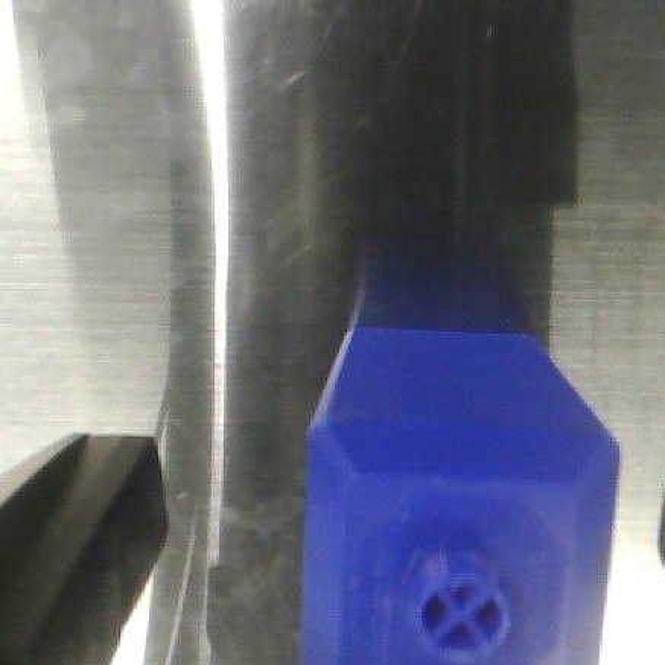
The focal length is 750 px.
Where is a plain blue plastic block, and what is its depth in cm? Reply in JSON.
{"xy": [463, 470], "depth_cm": 10.2}
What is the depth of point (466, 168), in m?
0.167
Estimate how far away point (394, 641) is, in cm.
10.1
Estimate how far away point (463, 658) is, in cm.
10.1
